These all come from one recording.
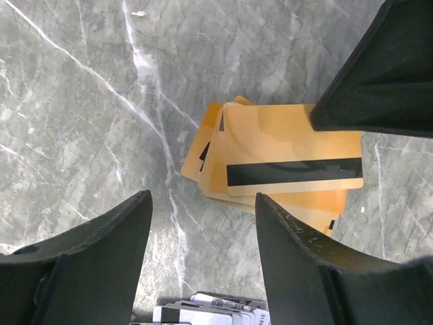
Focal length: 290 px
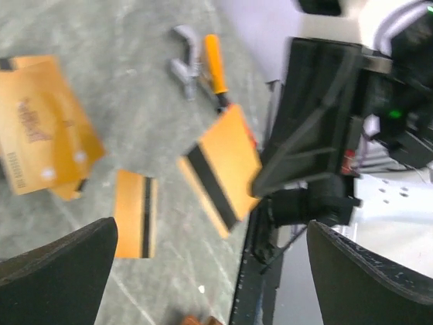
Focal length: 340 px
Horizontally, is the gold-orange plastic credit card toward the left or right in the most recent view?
left

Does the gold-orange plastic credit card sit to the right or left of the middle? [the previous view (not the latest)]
right

